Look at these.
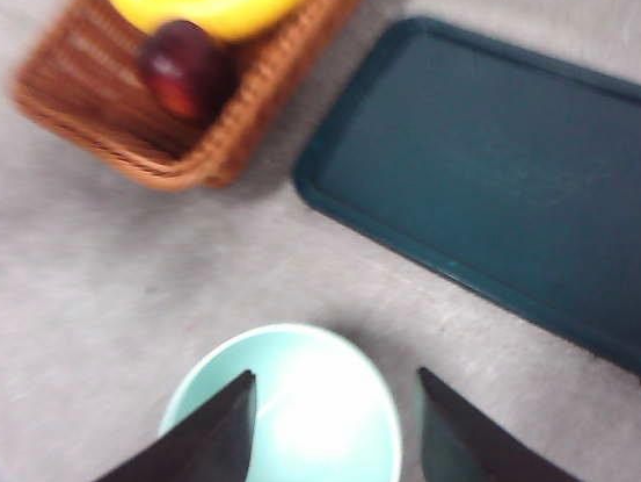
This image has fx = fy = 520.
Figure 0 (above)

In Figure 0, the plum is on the left.
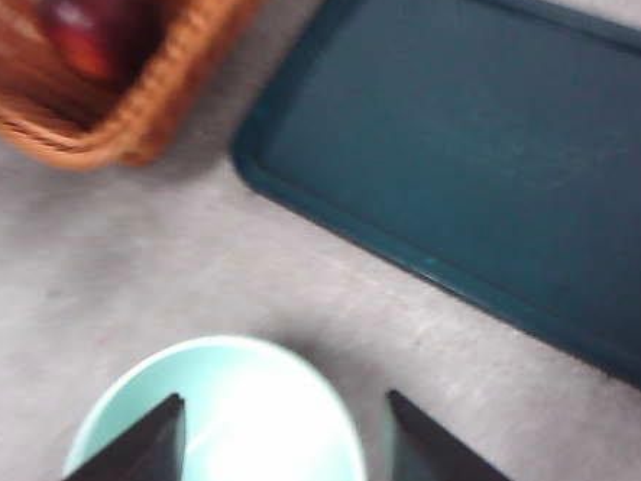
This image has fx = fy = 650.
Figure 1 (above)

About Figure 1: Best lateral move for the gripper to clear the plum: right.
